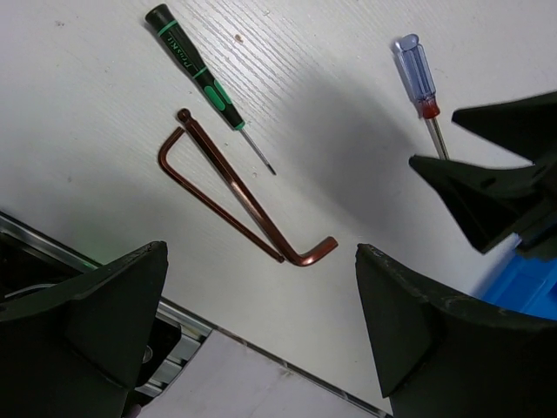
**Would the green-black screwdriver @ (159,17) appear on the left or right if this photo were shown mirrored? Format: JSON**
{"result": "right"}

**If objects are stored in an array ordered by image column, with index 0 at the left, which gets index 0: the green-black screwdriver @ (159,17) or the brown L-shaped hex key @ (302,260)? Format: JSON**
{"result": "the green-black screwdriver"}

